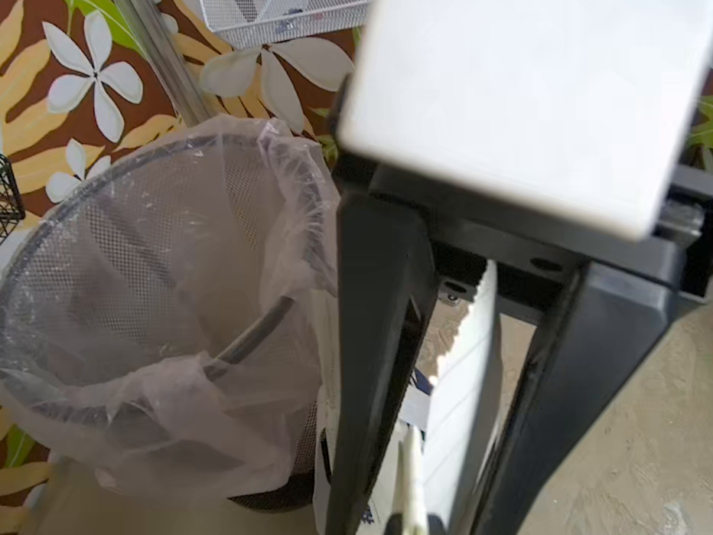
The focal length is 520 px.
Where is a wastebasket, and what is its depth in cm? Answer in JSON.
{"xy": [148, 335], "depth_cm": 48.3}
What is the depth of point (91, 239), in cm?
42.5
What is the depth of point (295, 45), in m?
0.70
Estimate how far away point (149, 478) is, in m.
0.33
